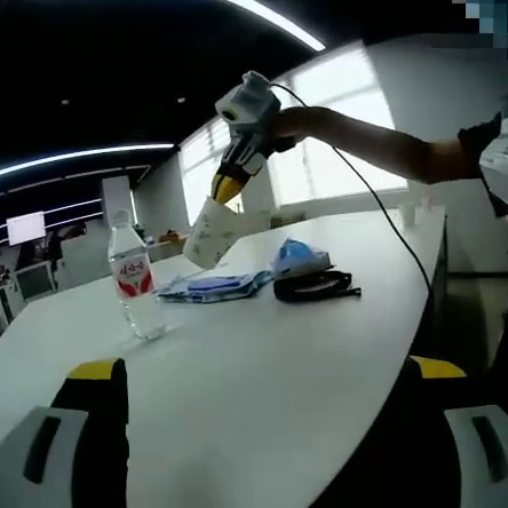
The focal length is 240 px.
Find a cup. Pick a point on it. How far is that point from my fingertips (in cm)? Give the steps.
Where the fingertips would meet: at (267, 343), depth ≈ 12.4 cm
Cup: at (208, 230), depth ≈ 30.9 cm
Ahead = object depth - fingertip depth = 30.9 - 12.4 = 18.5 cm
Right of the fingertips ≈ -7.9 cm
Down from the fingertips ≈ -7.5 cm
Total distance = sqrt(ahead^2 + right^2 + down^2) = sqrt(18.5^2 + (-7.9)^2 + (-7.5)^2) = 21.5 cm
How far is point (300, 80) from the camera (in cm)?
254.2
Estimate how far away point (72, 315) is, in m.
0.43
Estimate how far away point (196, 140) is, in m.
4.42
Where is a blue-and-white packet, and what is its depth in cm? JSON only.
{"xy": [211, 286], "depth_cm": 44.2}
